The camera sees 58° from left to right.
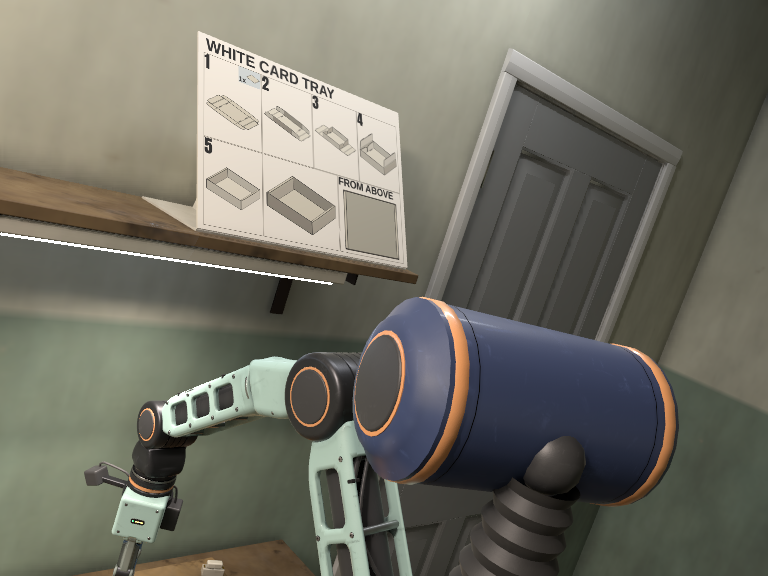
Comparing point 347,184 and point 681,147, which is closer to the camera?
point 347,184

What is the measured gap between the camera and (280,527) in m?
1.57

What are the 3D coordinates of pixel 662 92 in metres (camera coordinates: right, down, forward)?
(0.794, -0.557, 1.985)

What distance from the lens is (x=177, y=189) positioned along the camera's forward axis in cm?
114.4

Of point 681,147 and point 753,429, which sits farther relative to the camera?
point 753,429

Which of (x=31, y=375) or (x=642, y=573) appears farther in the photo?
(x=642, y=573)

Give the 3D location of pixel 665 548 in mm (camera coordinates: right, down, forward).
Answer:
(1006, 931, 2489)

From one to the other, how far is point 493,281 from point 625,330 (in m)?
0.77

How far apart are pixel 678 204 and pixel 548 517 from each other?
6.856ft

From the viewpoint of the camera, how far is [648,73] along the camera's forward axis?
6.260 feet

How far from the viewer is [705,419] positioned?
96.10 inches

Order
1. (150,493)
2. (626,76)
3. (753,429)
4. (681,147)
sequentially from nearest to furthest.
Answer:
(150,493), (626,76), (681,147), (753,429)

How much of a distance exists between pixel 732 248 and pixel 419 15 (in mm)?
1638

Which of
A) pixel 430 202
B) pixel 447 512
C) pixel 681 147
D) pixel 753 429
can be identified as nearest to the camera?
pixel 430 202

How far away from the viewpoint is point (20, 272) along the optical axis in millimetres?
1029

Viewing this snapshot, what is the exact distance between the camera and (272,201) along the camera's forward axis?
1057 millimetres

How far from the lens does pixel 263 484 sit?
1.49 m

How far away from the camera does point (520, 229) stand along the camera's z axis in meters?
1.78

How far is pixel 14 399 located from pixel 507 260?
1.17 m

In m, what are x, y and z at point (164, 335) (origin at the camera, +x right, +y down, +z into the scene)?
(-0.384, 0.083, 1.219)

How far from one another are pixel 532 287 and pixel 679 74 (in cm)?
77.0

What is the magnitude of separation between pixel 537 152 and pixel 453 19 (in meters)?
0.45

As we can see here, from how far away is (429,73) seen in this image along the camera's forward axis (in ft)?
4.62
